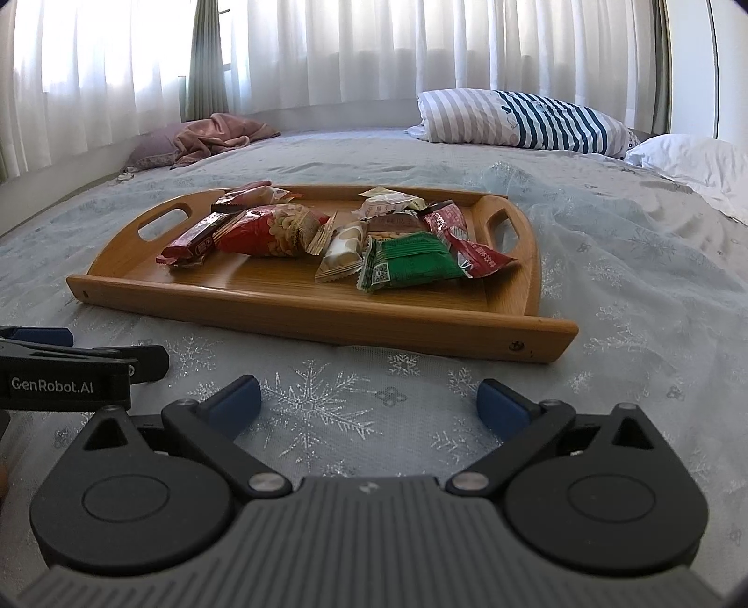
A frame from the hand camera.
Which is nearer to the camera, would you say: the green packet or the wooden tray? the wooden tray
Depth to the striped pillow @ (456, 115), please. approx. 1017 mm
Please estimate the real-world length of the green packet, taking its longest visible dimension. approx. 57 mm
